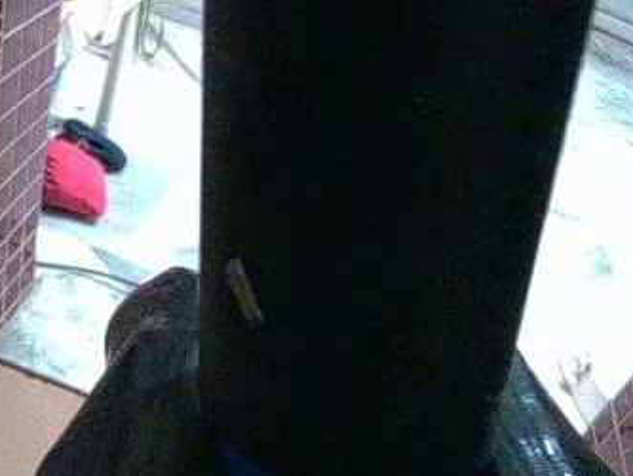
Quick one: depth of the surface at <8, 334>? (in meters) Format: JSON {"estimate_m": 1.077}
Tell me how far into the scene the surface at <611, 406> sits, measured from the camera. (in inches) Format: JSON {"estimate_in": 44.1}
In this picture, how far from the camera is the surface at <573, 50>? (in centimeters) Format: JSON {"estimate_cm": 6.4}
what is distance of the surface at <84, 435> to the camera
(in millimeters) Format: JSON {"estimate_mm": 62}
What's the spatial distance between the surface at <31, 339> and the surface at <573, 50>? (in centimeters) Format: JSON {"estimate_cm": 111.8}
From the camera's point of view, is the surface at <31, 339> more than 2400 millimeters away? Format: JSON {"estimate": false}
